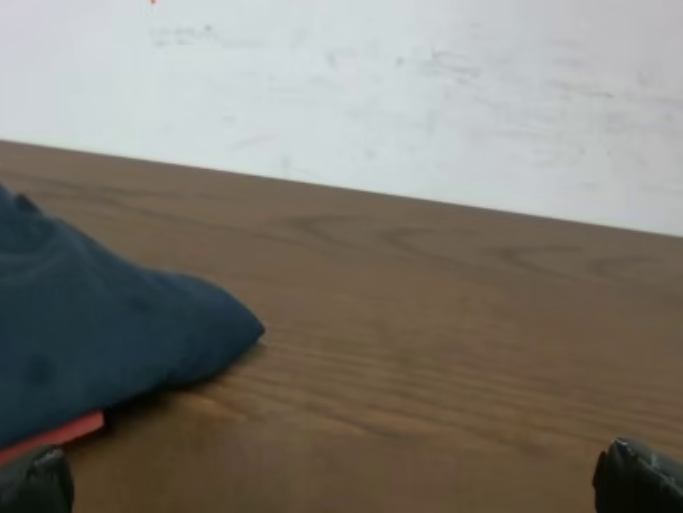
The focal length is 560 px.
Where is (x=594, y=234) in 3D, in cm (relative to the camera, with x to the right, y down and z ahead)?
(27.1, -2.3, 60.2)

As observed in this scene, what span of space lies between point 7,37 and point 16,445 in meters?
0.483

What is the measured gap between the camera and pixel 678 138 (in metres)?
0.571

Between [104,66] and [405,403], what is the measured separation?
0.451m

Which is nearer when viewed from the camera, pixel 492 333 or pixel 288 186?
pixel 492 333

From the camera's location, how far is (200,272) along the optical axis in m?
0.437

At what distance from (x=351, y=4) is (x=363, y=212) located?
7.68 inches

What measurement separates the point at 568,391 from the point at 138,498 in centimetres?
27.6

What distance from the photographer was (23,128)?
0.597 m

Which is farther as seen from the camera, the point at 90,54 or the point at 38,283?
the point at 90,54

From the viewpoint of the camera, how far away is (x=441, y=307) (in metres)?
0.440

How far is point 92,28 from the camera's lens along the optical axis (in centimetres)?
54.4

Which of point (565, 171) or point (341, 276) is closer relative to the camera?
point (341, 276)

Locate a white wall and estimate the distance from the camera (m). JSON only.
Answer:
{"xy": [472, 81], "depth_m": 0.552}

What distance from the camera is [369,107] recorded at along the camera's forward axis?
1.868ft

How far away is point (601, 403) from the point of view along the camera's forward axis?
0.369m

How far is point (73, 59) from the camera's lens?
0.560m

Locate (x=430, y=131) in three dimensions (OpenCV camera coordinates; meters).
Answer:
(0.092, -0.128, 0.579)
